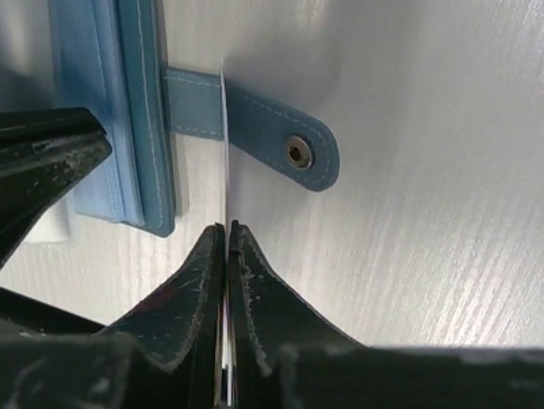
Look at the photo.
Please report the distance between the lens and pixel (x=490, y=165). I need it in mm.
139 millimetres.
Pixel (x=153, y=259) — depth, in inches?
8.1 inches.
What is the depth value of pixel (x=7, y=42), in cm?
14.6 centimetres.
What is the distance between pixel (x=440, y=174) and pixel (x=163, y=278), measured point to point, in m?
0.116 metres.
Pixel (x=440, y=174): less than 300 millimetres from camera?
Yes.
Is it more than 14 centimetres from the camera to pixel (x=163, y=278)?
Yes.
